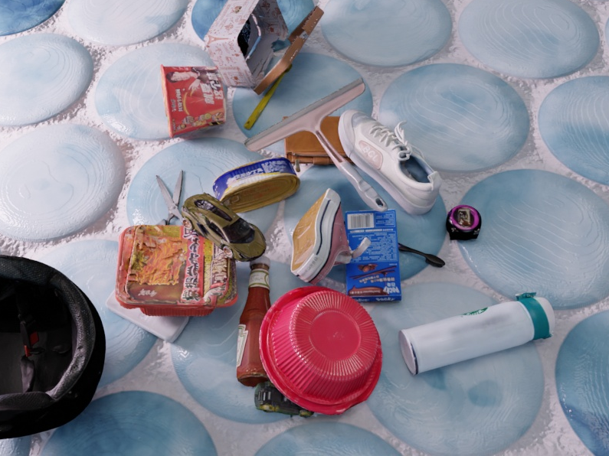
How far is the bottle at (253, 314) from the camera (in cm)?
108.0
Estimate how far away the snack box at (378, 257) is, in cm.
113.8
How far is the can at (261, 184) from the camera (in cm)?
121.8
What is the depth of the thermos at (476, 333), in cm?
103.5
